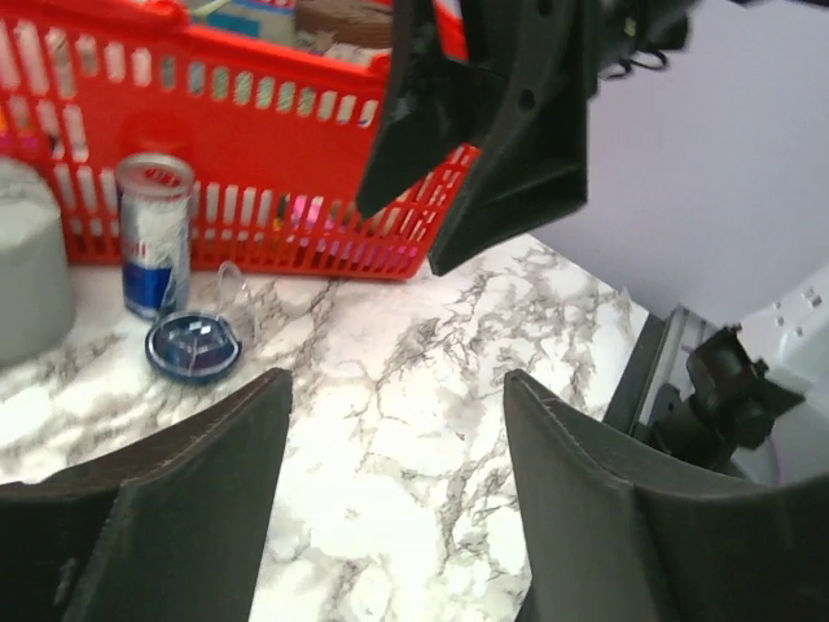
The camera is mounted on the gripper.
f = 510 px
<question>Is the red basket at column 108, row 80 within 0.5 m of the gripper fingertips along a straight line? Return a boolean.</question>
<answer>true</answer>
<question>For alignment with the gripper, which side of the frame should the blue dish at column 191, row 346 be shifted toward?</question>
<answer>right</answer>
<question>Advancing 0.07 m: do the gripper fingertips pass the blue dish at column 191, row 346? Return a boolean.</question>
<answer>false</answer>
<question>For the red basket at column 108, row 80 to reach the blue dish at column 191, row 346, which vertical direction in the image does it need to move?</question>
<answer>down</answer>
